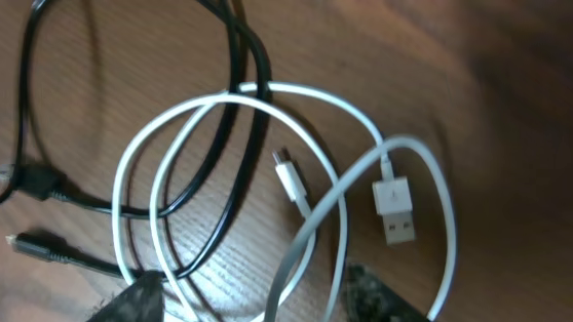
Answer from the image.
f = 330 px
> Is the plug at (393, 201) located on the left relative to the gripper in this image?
No.
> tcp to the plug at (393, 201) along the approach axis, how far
5.3 centimetres.
